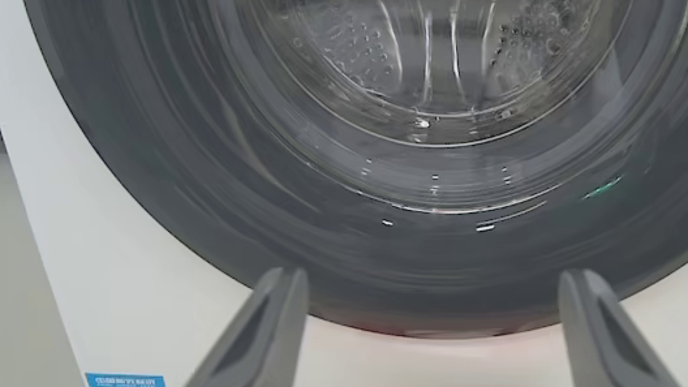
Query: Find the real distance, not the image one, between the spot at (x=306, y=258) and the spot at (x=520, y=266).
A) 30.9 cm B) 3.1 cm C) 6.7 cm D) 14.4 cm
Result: D
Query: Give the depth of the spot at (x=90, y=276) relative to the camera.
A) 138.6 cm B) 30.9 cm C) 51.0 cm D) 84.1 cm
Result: C
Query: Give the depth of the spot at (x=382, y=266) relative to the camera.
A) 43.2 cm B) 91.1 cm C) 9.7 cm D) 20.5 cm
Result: A
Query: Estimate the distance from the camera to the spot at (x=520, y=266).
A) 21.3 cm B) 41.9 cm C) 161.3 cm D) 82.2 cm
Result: B
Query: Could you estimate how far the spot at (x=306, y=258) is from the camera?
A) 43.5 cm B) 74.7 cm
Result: A
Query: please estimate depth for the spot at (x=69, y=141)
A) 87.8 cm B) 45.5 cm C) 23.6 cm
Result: B
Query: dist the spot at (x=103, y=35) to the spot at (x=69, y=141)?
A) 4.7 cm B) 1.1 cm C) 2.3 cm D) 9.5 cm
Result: D
